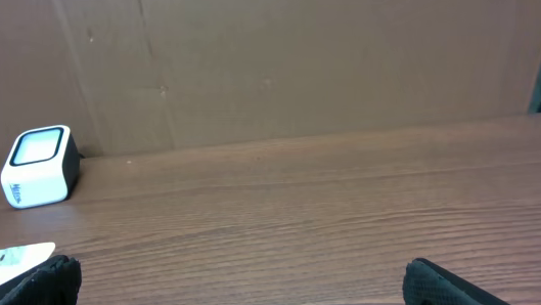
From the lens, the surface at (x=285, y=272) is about 336 mm away.
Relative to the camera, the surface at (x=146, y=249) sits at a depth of 383 mm.
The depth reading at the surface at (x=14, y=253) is 345 mm.
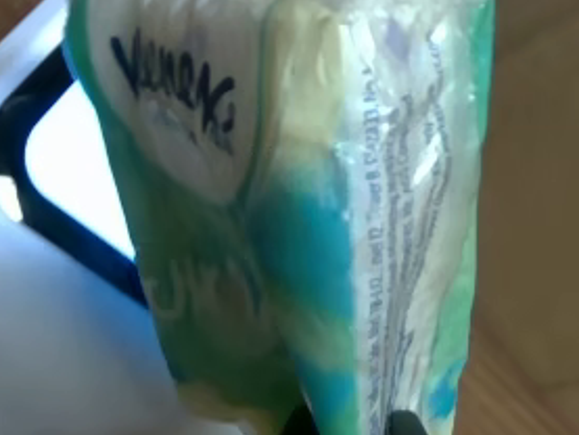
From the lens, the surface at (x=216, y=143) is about 73 mm away.
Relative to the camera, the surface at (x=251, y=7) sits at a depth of 65 mm.
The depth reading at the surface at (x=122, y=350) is 132 mm.
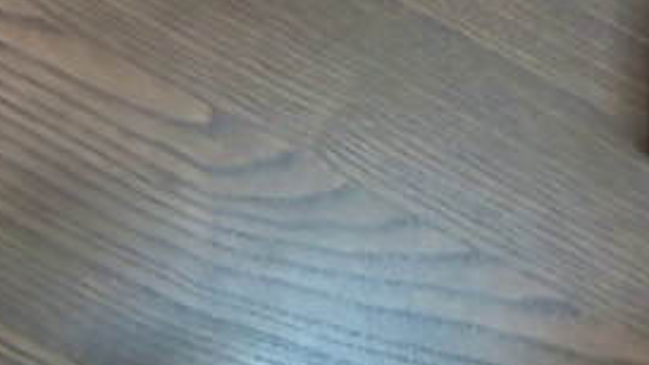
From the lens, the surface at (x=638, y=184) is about 385 mm away.
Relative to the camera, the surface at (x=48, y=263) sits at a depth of 302 mm.
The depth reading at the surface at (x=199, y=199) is 325 mm.
